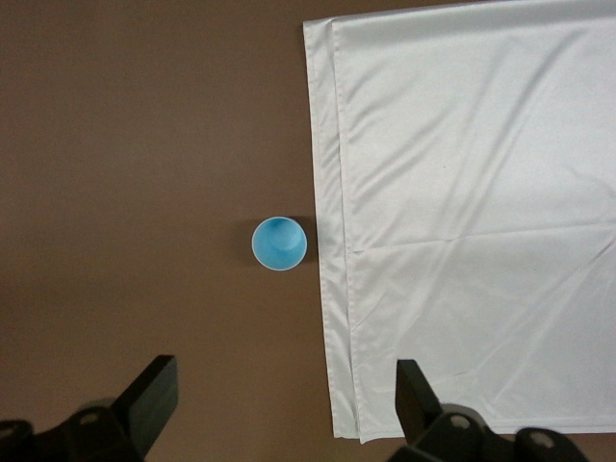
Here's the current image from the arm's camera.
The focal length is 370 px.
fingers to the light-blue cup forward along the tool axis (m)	0.441
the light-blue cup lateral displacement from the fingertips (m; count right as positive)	-0.041
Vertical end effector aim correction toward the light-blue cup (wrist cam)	up
